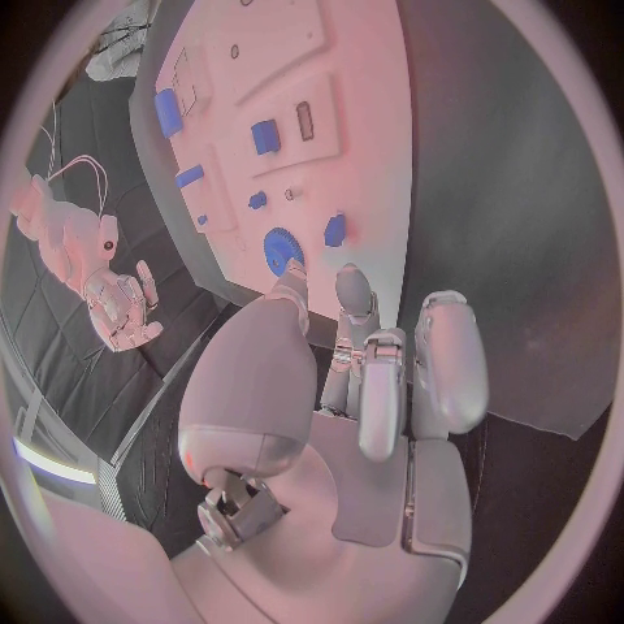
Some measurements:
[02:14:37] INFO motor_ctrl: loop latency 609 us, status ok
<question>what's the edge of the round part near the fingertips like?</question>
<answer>toothed, with little ridges</answer>
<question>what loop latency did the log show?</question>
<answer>the log showed a loop latency of 609 us.</answer>
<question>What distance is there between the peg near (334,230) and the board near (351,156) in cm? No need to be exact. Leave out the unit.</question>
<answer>5</answer>
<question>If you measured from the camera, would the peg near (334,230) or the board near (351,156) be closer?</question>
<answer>board</answer>
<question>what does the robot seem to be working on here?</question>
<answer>handling parts on an assembly board</answer>
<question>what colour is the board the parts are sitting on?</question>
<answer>it's a pale pinkish white.</answer>
